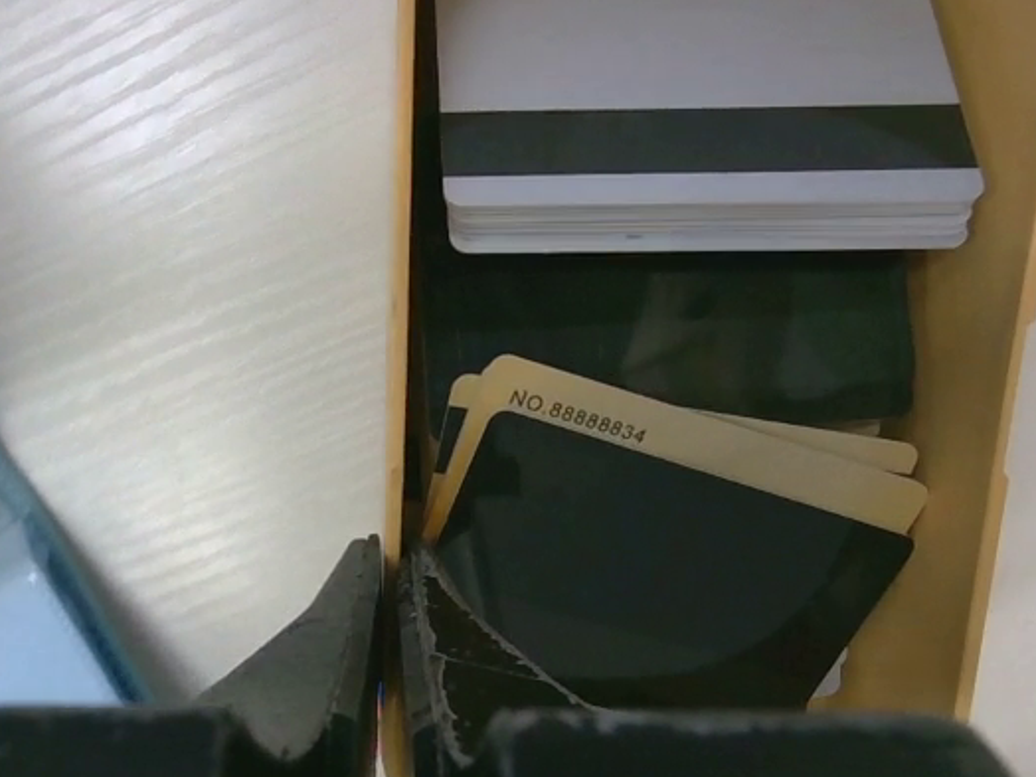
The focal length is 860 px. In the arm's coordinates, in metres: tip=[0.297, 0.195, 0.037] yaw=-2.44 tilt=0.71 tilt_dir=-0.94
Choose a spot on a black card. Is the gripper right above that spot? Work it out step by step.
Black card: pixel (671, 574)
Going straight down, the gripper lands at: (380, 512)
Error right in the picture ≈ 0.053 m
Error up in the picture ≈ -0.007 m
Picture right, in the arm's axes = (cos(yaw), sin(yaw)) = (cos(-2.44), sin(-2.44)) = (-0.764, -0.645)
Picture up, in the arm's axes = (-sin(yaw), cos(yaw)) = (0.645, -0.764)
Move = error right · picture right + error up · picture up = 0.053 · (-0.764, -0.645) + (-0.007) · (0.645, -0.764) = (-0.045, -0.029) m
Target = tip + move = (0.297, 0.195) + (-0.045, -0.029) = (0.252, 0.166) m
Length of the move = √((-0.045)² + (-0.029)²) = 0.054 m
Lined up (within 0.02 m)? 0.054 ≥ 0.02, so no
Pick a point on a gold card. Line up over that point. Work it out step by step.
Gold card: pixel (770, 465)
Going straight down, the gripper lands at: (380, 512)
Error right in the picture ≈ 0.070 m
Error up in the picture ≈ 0.014 m
Picture right, in the arm's axes = (cos(yaw), sin(yaw)) = (cos(-2.44), sin(-2.44)) = (-0.764, -0.645)
Picture up, in the arm's axes = (-sin(yaw), cos(yaw)) = (0.645, -0.764)
Move = error right · picture right + error up · picture up = 0.070 · (-0.764, -0.645) + 0.014 · (0.645, -0.764) = (-0.044, -0.056) m
Target = tip + move = (0.297, 0.195) + (-0.044, -0.056) = (0.253, 0.139) m
Length of the move = √((-0.044)² + (-0.056)²) = 0.071 m
Already lined up (within 0.02 m)? 0.071 ≥ 0.02, so no
